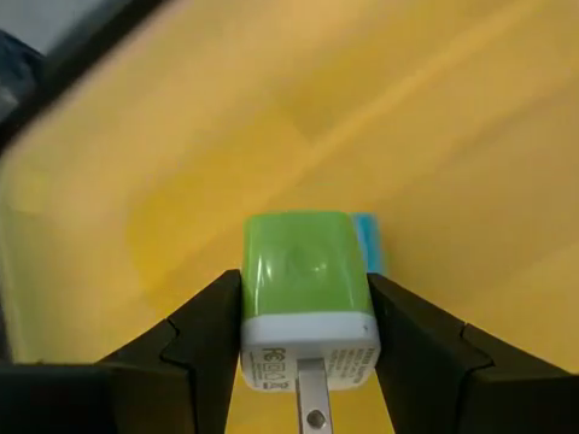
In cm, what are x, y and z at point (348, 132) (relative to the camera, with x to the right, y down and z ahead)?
(2.7, -4.0, 18.6)

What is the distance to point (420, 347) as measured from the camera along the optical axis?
7.3 cm

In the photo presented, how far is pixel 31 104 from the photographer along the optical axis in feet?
0.847

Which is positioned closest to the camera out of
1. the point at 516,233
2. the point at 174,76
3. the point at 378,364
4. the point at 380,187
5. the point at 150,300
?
the point at 378,364

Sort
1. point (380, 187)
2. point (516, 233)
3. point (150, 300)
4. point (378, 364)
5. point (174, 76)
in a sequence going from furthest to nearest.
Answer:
point (174, 76) → point (150, 300) → point (380, 187) → point (516, 233) → point (378, 364)

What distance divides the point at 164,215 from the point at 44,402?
0.603 ft

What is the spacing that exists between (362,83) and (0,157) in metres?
0.258

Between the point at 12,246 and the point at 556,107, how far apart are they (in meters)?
0.306

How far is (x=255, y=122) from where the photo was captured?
0.673ft

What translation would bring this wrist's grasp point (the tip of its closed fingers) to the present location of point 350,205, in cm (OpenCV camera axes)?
(2.4, -2.5, 6.8)

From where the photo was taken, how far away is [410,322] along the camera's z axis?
3.03 inches

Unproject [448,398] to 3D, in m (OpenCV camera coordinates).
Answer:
(0.026, 0.030, 0.065)

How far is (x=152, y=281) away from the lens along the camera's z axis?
204 mm

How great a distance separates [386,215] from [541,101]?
7.4 cm

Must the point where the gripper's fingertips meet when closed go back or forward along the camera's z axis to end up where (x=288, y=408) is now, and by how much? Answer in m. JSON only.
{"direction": "forward", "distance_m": 0.056}

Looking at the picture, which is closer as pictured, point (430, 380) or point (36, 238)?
point (430, 380)

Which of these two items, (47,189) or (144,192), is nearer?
(144,192)

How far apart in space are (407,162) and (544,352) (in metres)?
0.087

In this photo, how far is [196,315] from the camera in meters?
0.075

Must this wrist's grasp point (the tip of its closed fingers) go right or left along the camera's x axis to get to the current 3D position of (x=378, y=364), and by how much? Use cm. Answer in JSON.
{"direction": "right", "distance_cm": 1.7}

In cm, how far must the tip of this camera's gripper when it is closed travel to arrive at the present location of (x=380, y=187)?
8.2

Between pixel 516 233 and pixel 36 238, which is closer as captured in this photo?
pixel 516 233

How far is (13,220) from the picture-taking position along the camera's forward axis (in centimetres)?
25.4

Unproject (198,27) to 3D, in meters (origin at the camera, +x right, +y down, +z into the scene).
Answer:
(-0.056, -0.117, 0.237)

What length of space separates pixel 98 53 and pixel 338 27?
16.5 cm

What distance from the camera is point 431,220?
0.540ft

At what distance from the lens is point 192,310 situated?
0.078 meters
